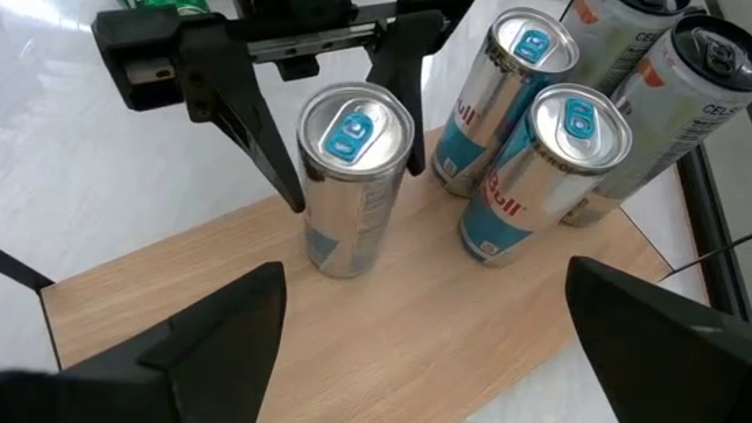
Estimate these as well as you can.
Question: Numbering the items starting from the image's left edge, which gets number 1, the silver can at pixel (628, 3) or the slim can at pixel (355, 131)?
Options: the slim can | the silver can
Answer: the slim can

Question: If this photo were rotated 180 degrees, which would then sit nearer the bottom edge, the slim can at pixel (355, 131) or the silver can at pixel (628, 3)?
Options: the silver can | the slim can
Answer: the silver can

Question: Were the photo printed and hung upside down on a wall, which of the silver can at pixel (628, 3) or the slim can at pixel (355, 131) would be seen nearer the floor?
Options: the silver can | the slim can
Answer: the silver can

